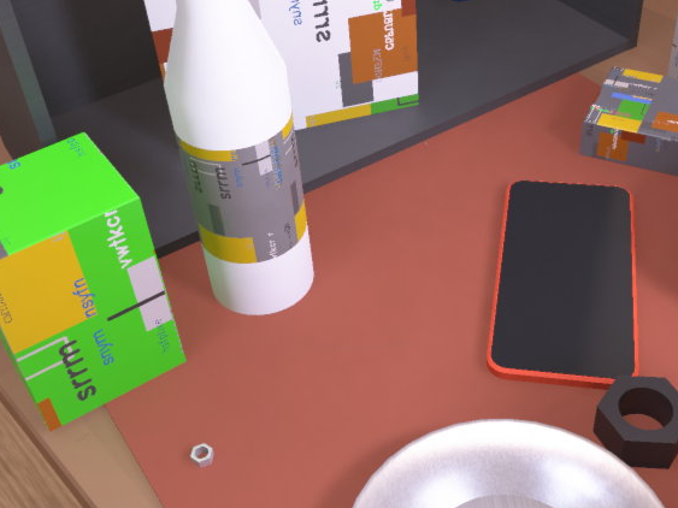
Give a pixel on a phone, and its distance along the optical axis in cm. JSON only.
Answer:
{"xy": [565, 287], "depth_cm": 52.4}

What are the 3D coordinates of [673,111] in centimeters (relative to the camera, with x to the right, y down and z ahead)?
(21.2, -9.1, 60.3)

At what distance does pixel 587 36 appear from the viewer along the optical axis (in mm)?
712

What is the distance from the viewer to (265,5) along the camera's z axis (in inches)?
23.08

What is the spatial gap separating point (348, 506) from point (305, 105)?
11.59 inches

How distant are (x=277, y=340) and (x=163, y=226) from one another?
4.64 inches

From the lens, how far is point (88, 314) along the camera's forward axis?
460mm

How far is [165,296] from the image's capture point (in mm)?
482

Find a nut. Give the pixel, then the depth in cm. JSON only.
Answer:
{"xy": [199, 452], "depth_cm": 47.0}

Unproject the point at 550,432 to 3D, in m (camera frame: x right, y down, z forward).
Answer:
(0.098, 0.083, 0.441)

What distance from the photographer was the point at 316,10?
0.596m

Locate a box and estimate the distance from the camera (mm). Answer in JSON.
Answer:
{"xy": [70, 277], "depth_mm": 442}

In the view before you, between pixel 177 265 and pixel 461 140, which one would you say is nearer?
pixel 177 265

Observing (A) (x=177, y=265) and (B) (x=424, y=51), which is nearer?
(A) (x=177, y=265)

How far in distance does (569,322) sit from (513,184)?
11.8cm

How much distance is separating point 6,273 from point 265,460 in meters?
0.150

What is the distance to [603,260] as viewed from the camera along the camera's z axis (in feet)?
1.760

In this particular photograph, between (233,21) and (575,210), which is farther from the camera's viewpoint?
(575,210)

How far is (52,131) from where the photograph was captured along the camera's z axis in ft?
1.618

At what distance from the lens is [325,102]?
25.32 inches
